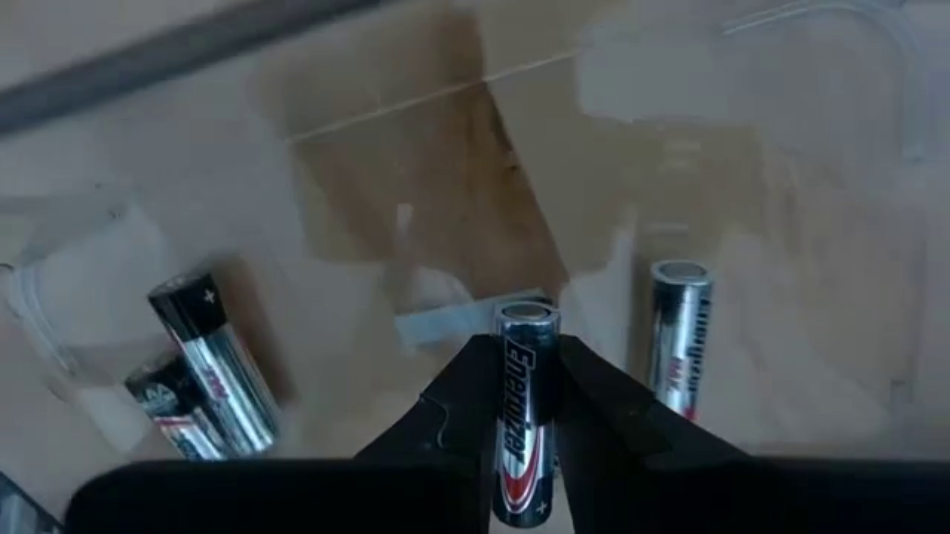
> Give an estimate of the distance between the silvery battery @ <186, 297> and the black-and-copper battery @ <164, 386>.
Just about 27 millimeters.
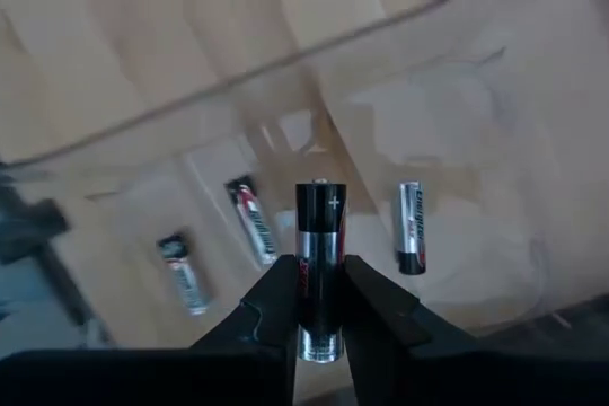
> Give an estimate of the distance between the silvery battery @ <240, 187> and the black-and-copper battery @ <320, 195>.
Just about 119 millimeters.
